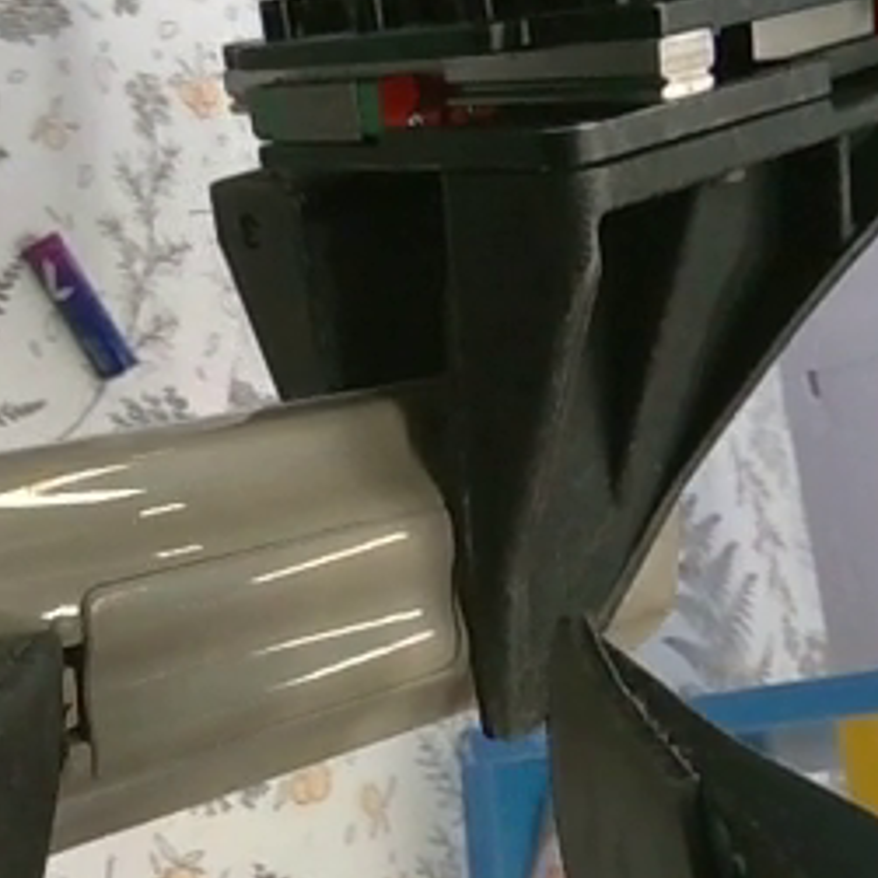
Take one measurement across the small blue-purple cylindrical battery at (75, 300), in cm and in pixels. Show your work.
Physical span: about 4.2 cm
Edge pixels: (37, 239), (121, 373)
Span in the image = sqrt((121 - 37)^2 + (373 - 239)^2) = 158 px
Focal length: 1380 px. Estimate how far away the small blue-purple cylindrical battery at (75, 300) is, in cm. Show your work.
Distance = focal length * physical span / span in the image = 1380 * 4.2 / 158 = 36.7 cm
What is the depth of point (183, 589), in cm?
15.6
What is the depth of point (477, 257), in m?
0.162
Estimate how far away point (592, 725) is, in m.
0.124
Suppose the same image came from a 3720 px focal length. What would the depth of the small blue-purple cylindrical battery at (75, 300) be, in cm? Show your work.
Distance = focal length * physical span / span in the image = 3720 * 4.2 / 158 = 98.9 cm
